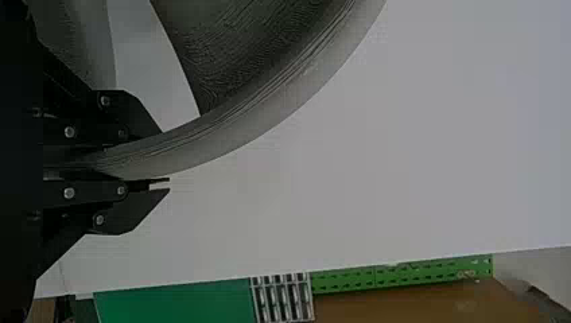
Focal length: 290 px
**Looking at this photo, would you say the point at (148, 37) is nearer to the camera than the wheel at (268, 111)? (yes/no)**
No

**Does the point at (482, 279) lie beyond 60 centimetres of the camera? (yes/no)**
Yes

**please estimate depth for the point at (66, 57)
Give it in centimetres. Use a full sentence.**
From the lens, the point at (66, 57) is about 13.1 centimetres away.

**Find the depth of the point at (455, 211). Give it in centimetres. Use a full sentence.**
The point at (455, 211) sits 28.3 centimetres from the camera.

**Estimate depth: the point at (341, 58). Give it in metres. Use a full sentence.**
The range from the camera to the point at (341, 58) is 0.101 metres.

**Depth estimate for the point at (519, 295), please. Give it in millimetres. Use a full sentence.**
The depth of the point at (519, 295) is 1294 millimetres.

